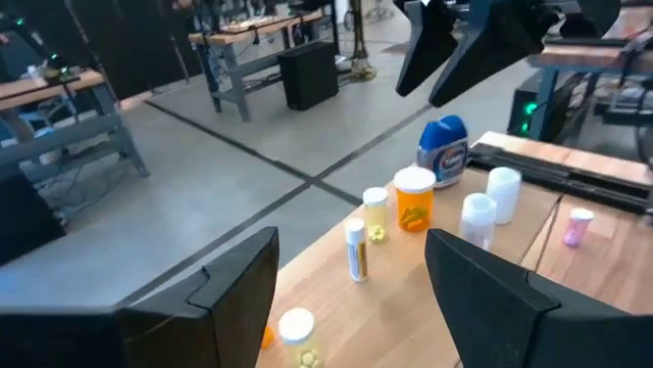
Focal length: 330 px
- Which would a vertical shutter slit moving right-to-left across the frame expose last, the white cap @ (298, 320) or the blue bottle @ (443, 141)?
- The white cap
- With depth measured from the camera, does `depth(the blue bottle @ (443, 141)) > depth(the white cap @ (298, 320))` hold?
- Yes
- Counting everything to the gripper's left as seen by the camera, is the blue bottle @ (443, 141) one of the things counted?
- No
